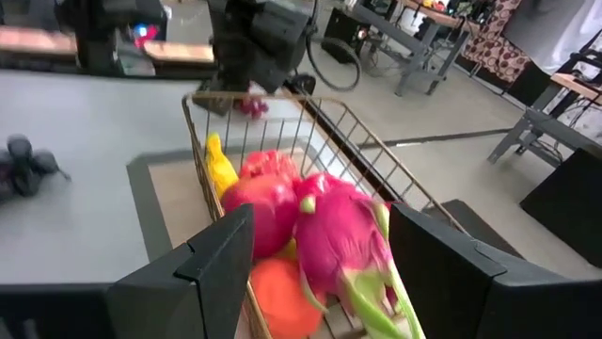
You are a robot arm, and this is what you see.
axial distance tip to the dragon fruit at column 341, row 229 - 10.1 centimetres.
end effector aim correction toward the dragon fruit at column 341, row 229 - Right by 2.1 centimetres, down by 6.8 centimetres.
